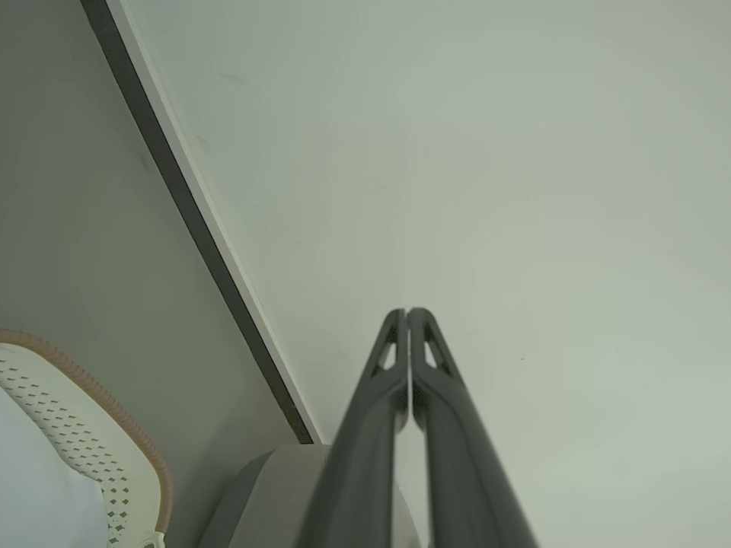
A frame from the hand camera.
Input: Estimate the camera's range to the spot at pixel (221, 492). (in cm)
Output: Roughly 70.2cm from the viewpoint.
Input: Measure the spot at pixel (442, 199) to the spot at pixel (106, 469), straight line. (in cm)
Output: Best guess: 57.5cm.
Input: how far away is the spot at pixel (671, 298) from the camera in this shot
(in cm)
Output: The depth is 62.2cm.
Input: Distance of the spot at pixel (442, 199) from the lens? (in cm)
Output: Roughly 61.7cm from the viewpoint.
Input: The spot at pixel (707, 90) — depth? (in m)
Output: Close to 0.468m.
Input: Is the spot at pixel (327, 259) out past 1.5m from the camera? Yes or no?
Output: no
